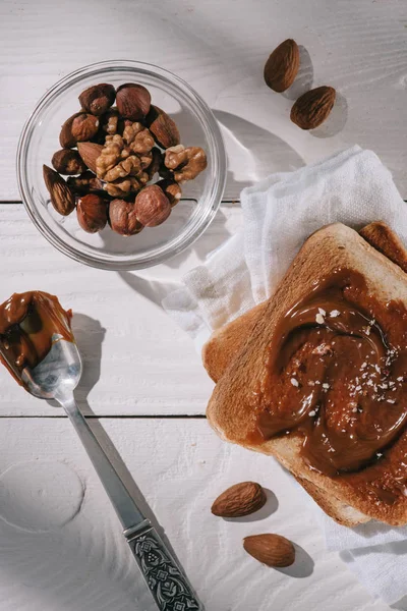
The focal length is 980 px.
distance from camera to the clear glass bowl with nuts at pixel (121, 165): 0.41 metres
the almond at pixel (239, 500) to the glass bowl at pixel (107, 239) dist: 0.13 metres
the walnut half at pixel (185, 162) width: 0.02 metres
